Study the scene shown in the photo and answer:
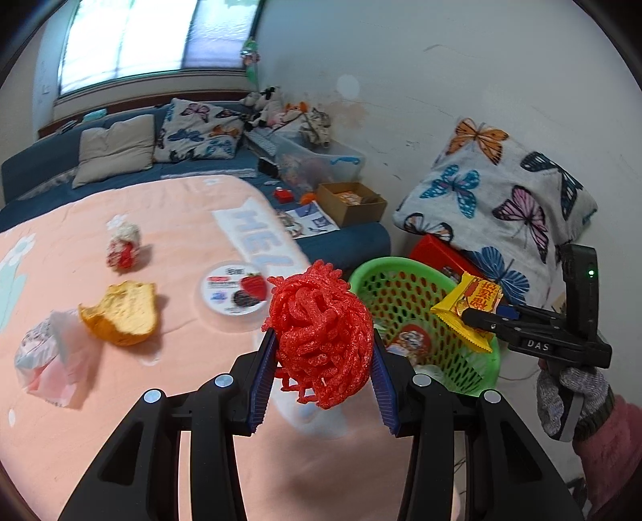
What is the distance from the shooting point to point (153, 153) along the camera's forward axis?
1.22 metres

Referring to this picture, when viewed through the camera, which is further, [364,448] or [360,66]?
[360,66]

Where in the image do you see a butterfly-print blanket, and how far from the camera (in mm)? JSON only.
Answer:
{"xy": [502, 192], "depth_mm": 518}

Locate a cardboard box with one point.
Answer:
(351, 202)

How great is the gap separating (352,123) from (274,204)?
0.61 m

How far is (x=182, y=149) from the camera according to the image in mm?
1272

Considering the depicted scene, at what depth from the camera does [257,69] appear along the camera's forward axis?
1.51m

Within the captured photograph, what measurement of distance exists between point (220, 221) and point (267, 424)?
30.9 cm

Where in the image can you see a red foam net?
[321, 337]

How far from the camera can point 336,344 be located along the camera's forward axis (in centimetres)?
10.8

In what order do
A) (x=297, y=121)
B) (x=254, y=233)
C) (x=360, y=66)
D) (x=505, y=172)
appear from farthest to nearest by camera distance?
(x=297, y=121)
(x=360, y=66)
(x=505, y=172)
(x=254, y=233)

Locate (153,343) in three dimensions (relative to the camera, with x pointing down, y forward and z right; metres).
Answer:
(0.071, 0.198, -0.166)

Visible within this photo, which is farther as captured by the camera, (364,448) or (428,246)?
(428,246)

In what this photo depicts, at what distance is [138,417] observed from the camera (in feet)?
0.16

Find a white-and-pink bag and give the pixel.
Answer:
(52, 357)

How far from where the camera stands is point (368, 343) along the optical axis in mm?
104

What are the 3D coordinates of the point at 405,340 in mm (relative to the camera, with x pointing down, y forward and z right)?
(120, 410, 151)

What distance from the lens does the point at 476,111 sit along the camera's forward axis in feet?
2.04

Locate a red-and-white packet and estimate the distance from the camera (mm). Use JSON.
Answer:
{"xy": [409, 341], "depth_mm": 405}

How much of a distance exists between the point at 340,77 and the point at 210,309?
1.43 m

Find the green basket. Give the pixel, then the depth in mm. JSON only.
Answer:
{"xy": [488, 371], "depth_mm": 285}

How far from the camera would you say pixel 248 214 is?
0.41m

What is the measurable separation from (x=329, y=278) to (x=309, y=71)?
1.72 m
